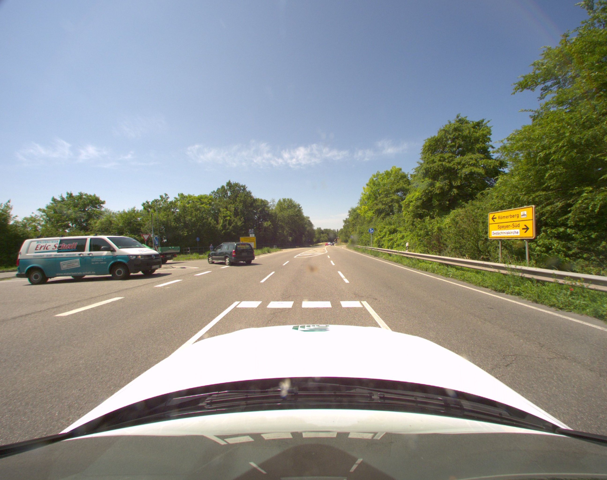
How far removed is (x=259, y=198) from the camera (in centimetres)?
6071

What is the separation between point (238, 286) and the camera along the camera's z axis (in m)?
7.48

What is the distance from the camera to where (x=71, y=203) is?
3381 cm

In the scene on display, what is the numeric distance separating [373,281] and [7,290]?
13352 mm

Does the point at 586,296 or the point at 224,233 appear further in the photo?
the point at 224,233

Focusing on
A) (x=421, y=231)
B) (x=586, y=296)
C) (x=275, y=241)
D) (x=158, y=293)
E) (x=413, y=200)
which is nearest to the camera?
(x=586, y=296)

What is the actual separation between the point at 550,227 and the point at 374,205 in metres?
25.5

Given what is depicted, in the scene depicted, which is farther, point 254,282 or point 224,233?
point 224,233

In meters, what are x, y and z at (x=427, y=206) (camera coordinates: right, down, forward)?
(9.94, -2.65, 18.77)

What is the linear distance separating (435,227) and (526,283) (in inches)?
380

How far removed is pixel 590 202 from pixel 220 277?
1236 cm

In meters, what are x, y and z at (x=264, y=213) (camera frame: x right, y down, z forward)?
(-11.57, -6.63, 60.44)

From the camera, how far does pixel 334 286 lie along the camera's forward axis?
730cm

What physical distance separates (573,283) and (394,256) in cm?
1025

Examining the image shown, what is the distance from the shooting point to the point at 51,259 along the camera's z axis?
9.45 meters

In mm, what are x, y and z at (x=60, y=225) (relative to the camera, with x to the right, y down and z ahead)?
(-31743, -1654, 29107)

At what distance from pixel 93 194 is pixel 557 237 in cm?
5007

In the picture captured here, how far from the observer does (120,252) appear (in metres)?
9.52

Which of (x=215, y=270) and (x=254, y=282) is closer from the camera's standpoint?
(x=254, y=282)

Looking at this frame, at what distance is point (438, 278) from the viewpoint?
8.60m

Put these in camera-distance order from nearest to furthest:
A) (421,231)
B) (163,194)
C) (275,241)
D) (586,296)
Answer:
1. (586,296)
2. (421,231)
3. (163,194)
4. (275,241)

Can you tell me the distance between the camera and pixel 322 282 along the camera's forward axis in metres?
8.22

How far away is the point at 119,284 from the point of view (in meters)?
8.45
